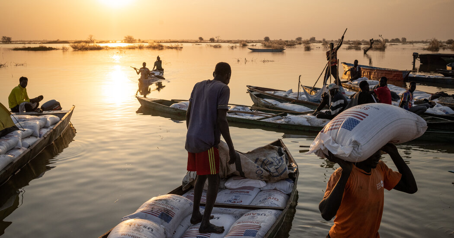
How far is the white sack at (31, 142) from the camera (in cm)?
668.4
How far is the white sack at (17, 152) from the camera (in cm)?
594.5
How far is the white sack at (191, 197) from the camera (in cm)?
433.6
